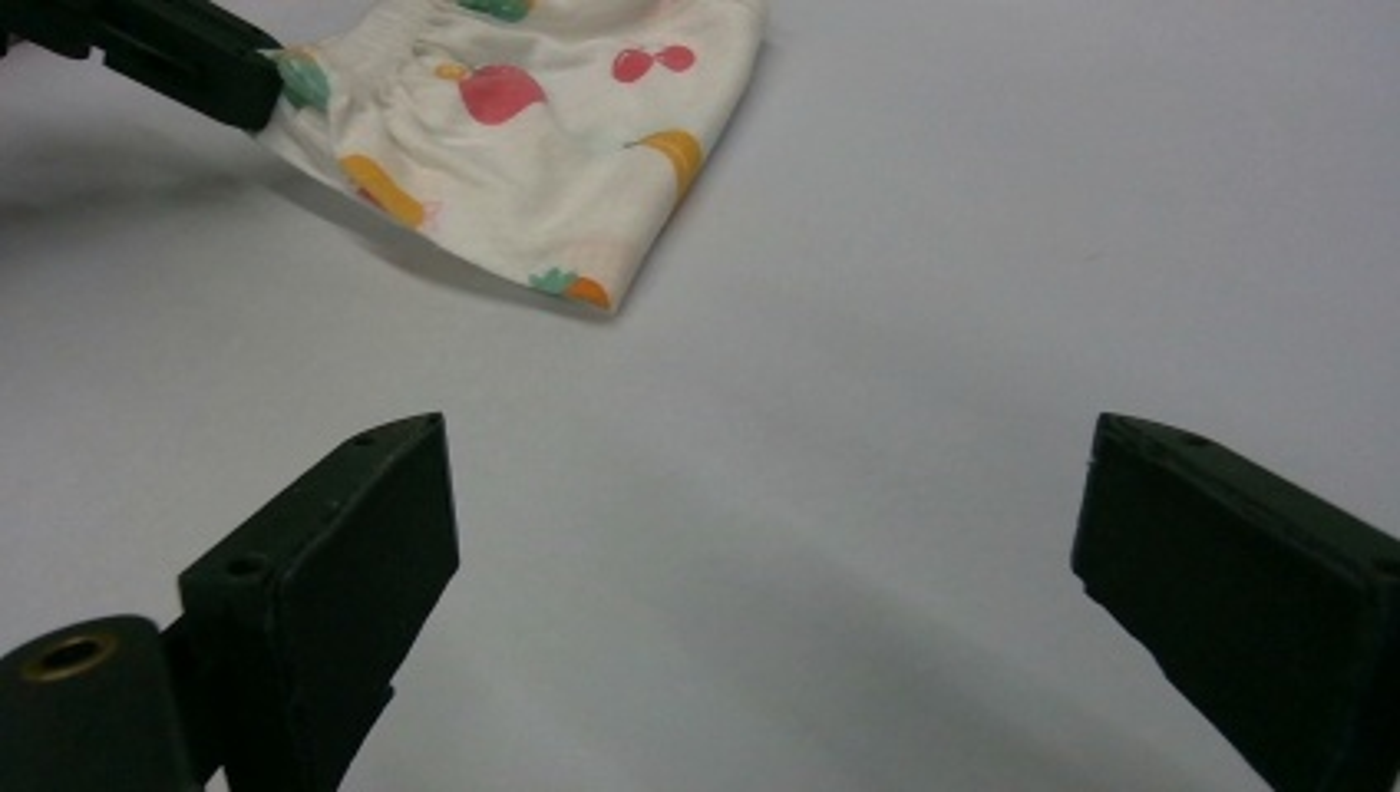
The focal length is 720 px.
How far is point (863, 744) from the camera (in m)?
0.120
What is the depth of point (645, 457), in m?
0.159
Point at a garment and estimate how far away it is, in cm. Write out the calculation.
Pixel: (546, 113)
Edges: (282, 156), (708, 156)
Size in the image = 708 - 282 = 426 px
Real size ~ 12.6 cm
Depth = focal length * real size / size in the image = 720 * 12.6 / 426 = 21.3 cm
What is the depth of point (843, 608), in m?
0.134
